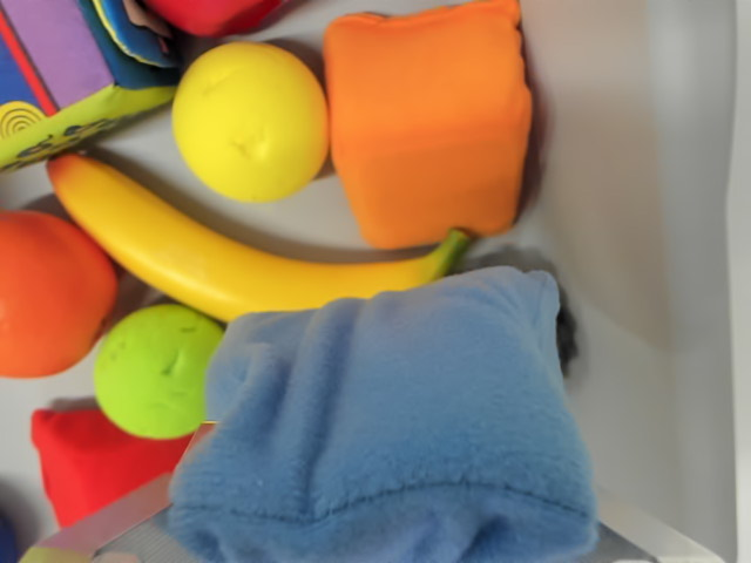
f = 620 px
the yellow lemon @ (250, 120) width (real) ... 5.5 centimetres
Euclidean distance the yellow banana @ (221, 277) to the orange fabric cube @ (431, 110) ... 10.9 centimetres
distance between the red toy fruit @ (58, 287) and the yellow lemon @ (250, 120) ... 10.1 centimetres
